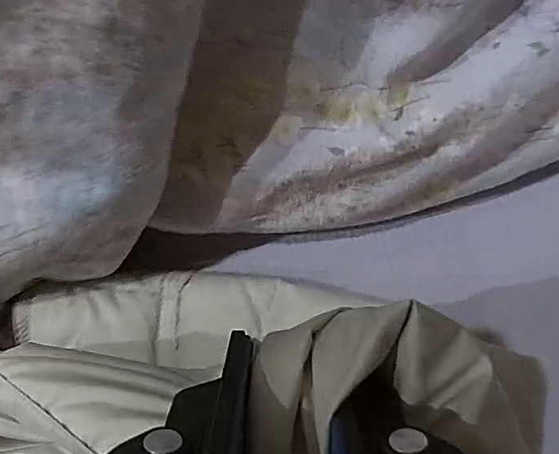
[request] I'd like the distance from the camera to the spot at column 437, row 162. Use a full sentence.
[reply] The spot at column 437, row 162 is at a depth of 145 mm.
[request] Say the depth of the spot at column 383, row 208. Use a full sentence.
[reply] The range from the camera to the spot at column 383, row 208 is 160 mm.
[request] What distance separates the spot at column 154, row 451 from the camera? Use a full sentence.
[reply] The picture puts the spot at column 154, row 451 at a depth of 71 mm.
[request] I want to know how far the spot at column 197, row 444 is from the camera. Use a full sentence.
[reply] The spot at column 197, row 444 is at a depth of 76 mm.
[request] Estimate depth: the spot at column 287, row 319. Use a full sentence.
[reply] The camera is separated from the spot at column 287, row 319 by 155 mm.
[request] How far from the camera would you say the spot at column 320, row 425 is? Use a full sentence.
[reply] The depth of the spot at column 320, row 425 is 86 mm.
[request] Determine the distance from the spot at column 287, row 319 to the spot at column 197, row 444. Use a full sentence.
[reply] distance from the spot at column 287, row 319 to the spot at column 197, row 444 is roughly 81 mm
[request] What's the distance from my viewpoint to the spot at column 548, row 438? Use a full sentence.
[reply] Relative to the camera, the spot at column 548, row 438 sits at a depth of 128 mm.
